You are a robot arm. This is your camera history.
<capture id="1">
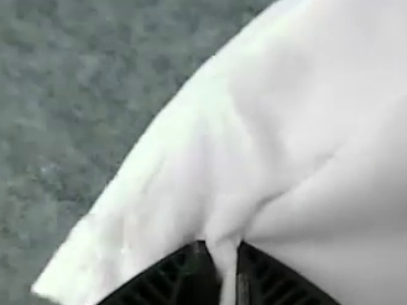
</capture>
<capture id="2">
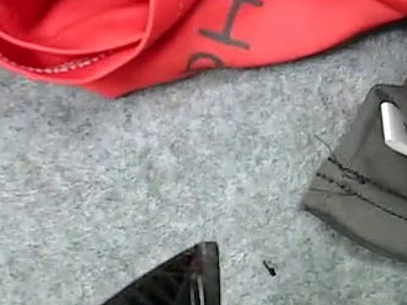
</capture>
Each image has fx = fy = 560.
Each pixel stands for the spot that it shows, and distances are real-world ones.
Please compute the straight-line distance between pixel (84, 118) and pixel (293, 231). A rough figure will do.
Approximately 79 millimetres.

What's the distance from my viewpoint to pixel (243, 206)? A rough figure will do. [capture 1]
Approximately 128 millimetres.

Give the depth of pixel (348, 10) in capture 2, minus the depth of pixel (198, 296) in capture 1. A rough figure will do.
40 millimetres.

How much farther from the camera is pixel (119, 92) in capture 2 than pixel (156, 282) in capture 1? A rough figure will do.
60 millimetres.

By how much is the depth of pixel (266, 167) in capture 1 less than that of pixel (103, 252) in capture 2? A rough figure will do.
68 millimetres.

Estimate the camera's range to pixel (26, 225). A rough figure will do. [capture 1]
Approximately 130 millimetres.

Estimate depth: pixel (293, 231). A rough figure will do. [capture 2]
Approximately 190 millimetres.

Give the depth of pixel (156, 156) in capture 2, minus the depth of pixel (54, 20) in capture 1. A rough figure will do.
63 millimetres.

